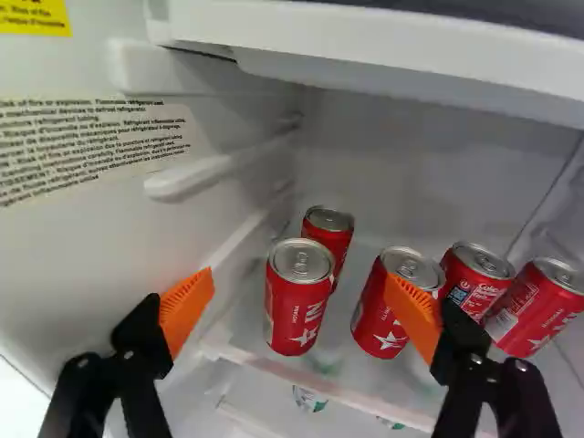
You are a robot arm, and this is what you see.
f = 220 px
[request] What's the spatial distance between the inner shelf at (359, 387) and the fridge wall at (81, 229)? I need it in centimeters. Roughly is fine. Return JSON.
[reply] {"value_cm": 23}
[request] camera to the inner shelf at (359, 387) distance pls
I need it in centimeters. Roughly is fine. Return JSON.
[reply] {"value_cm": 20}
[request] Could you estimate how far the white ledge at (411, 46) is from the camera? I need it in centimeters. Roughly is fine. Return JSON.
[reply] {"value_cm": 7}
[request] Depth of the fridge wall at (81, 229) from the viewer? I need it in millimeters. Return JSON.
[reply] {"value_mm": 90}
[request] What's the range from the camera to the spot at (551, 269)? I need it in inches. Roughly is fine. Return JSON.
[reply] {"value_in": 8}
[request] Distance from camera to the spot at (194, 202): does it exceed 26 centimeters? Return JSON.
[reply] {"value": false}
